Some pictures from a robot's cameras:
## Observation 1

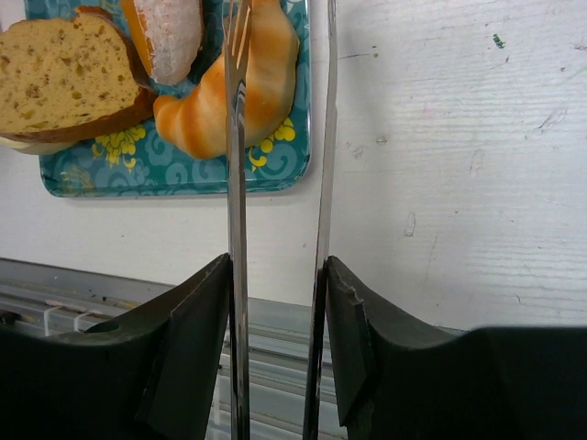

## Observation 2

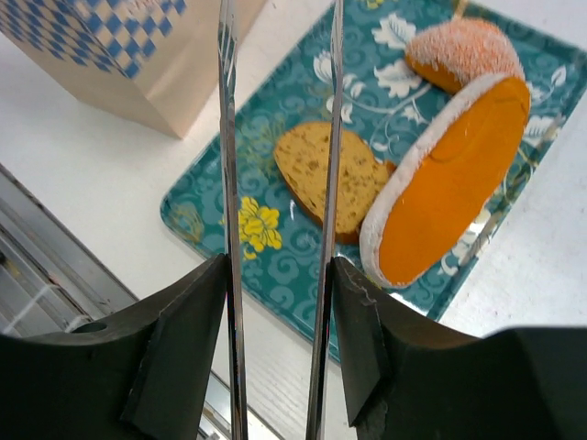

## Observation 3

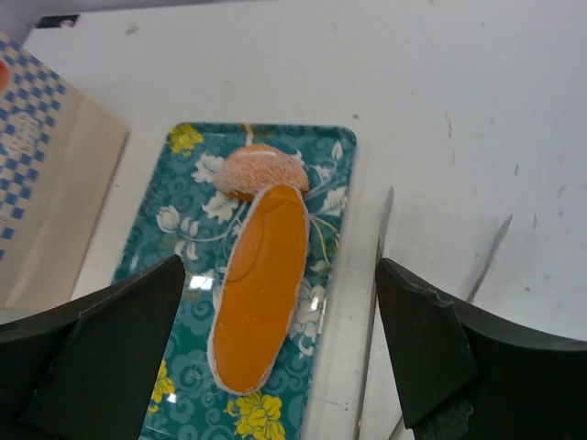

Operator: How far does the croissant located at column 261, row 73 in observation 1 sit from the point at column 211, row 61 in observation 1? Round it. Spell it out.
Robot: three inches
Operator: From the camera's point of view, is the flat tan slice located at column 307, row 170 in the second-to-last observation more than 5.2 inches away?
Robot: yes
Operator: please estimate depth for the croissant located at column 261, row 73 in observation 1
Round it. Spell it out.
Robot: eight inches
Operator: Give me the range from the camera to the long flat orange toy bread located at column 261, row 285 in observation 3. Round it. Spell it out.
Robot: thirteen inches
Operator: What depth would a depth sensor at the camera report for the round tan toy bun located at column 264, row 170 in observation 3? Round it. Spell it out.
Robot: fifteen inches
